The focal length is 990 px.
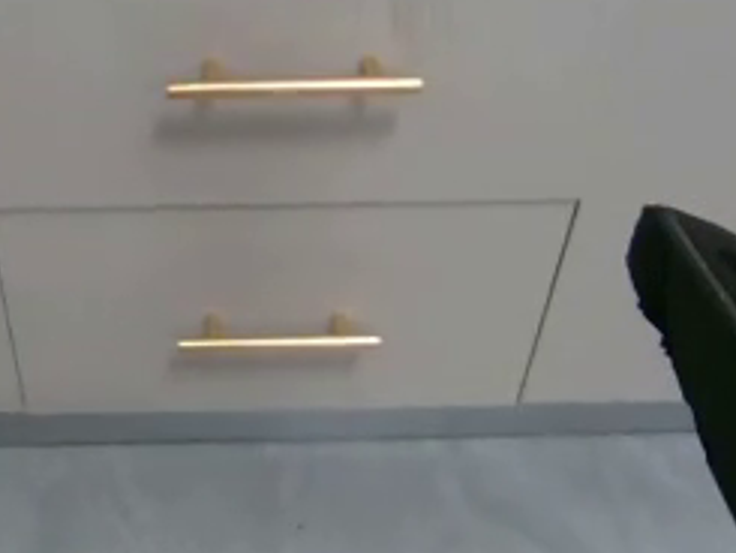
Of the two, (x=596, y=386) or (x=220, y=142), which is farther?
(x=596, y=386)

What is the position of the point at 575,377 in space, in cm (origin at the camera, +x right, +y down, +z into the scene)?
(17.7, 8.8, 91.1)

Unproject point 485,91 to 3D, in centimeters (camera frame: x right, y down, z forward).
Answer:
(7.4, -12.2, 66.7)

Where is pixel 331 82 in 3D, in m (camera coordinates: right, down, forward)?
(-0.024, -0.123, 0.625)

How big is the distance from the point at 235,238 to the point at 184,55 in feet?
0.53

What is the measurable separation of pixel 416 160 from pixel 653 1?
0.581ft

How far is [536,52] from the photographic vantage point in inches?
25.71

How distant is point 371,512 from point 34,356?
1.032 feet

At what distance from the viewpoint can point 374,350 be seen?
32.98 inches

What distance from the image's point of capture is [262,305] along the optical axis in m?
0.78

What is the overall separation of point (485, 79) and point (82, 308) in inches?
13.52

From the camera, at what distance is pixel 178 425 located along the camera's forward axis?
0.88 m

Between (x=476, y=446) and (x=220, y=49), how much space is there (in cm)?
46.9

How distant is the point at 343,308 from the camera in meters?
0.79

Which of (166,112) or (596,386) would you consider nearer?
(166,112)

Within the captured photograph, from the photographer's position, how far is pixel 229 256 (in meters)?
0.73

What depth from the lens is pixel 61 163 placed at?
64.5 cm

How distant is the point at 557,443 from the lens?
93.4 centimetres

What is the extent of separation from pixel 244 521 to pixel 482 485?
21.1 centimetres

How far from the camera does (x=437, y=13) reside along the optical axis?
618 millimetres
